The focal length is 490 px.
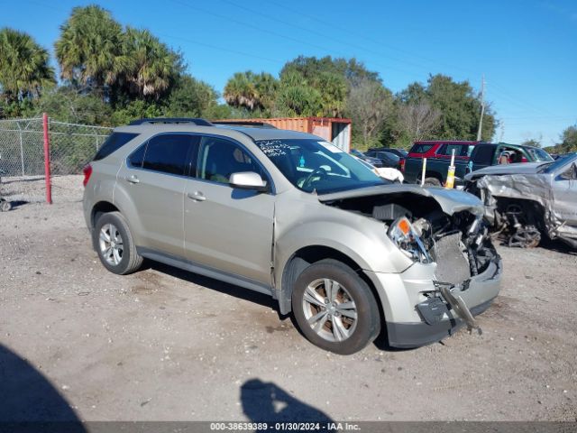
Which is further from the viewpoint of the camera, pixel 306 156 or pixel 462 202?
pixel 306 156

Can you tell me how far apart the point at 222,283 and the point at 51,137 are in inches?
491

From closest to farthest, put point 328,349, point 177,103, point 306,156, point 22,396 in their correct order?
point 22,396 → point 328,349 → point 306,156 → point 177,103

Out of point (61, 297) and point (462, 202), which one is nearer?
point (462, 202)

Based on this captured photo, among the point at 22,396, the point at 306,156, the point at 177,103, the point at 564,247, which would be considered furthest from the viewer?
the point at 177,103

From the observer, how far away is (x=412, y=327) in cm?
372

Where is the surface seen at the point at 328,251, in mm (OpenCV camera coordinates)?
(338, 292, 4141)

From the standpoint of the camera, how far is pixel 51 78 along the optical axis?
2461cm

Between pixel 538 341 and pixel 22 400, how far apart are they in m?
4.29

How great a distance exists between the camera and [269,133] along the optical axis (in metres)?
5.13

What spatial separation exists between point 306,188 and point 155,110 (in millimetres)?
25488

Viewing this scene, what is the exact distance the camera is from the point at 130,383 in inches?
142

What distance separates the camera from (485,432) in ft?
10.3

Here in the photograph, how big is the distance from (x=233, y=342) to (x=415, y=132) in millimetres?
46516

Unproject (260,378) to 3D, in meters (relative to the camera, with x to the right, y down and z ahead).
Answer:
(-0.22, 1.23, 3.73)

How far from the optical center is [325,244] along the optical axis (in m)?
3.99

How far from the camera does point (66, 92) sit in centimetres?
2352

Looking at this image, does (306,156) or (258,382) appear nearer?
(258,382)

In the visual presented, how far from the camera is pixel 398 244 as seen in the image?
12.4 feet

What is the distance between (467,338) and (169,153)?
357 centimetres

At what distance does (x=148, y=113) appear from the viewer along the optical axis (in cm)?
2728

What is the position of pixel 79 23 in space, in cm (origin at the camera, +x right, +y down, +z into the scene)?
(-1000, -922, 2356)

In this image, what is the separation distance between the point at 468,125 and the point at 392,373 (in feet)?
172
